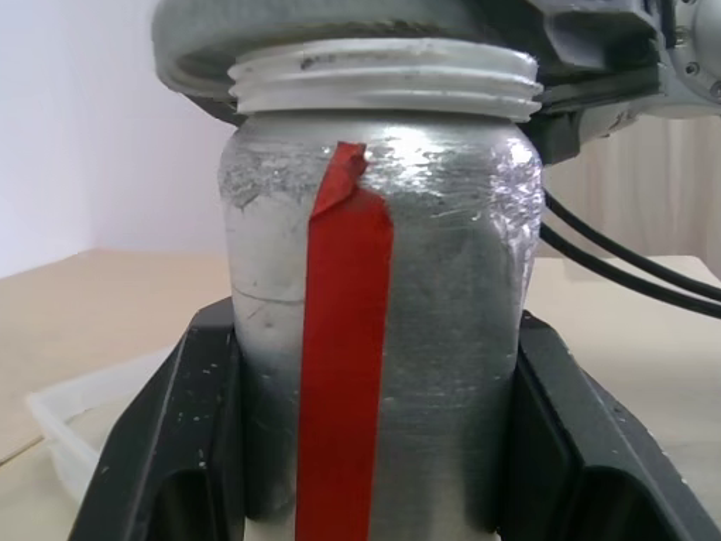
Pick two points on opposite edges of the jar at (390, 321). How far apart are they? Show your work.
Real size ≈ 3.6 cm
Opposite edges: (236, 326), (518, 318)
Apparent size = sqrt((518 - 236)^2 + (326 - 318)^2) = 282 px
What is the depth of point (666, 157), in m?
0.850
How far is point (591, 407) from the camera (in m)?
0.064
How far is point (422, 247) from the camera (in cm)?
6.1
